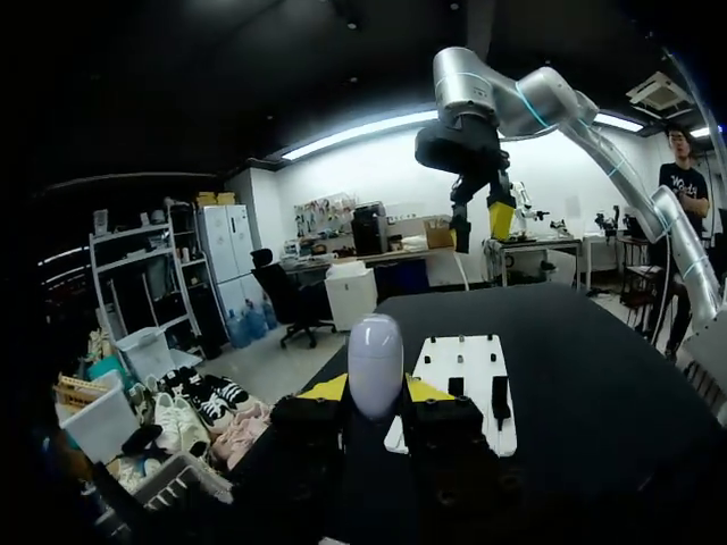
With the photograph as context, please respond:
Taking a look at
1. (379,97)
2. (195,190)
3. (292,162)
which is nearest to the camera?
(379,97)

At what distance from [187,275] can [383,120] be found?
3.219 metres

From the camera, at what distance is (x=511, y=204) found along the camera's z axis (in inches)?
8.26

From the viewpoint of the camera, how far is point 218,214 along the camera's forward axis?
2688 mm

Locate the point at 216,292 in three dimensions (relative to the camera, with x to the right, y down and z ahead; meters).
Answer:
(-2.192, 0.086, 2.672)

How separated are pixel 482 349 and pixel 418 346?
5.46 inches

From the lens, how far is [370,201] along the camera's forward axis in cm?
330.9

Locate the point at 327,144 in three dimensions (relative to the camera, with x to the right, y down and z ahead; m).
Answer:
(-0.752, -2.028, 2.957)

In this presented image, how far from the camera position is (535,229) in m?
2.405

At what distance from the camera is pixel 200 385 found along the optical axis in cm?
67.5

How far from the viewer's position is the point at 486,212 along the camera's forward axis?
111.57 inches

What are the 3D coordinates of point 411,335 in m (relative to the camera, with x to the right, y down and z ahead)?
(0.075, 0.118, 0.559)

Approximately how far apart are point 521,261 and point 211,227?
420.4 cm

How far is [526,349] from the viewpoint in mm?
389

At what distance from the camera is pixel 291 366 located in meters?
2.011

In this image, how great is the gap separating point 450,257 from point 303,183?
262.5cm

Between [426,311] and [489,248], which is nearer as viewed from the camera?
[426,311]

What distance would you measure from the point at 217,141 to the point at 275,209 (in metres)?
1.680

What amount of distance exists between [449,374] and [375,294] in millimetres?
2315

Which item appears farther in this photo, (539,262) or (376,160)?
(376,160)

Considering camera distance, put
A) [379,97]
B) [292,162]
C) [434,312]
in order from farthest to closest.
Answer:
1. [292,162]
2. [379,97]
3. [434,312]

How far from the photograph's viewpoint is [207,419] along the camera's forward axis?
54.6cm

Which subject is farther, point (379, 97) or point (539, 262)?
point (539, 262)
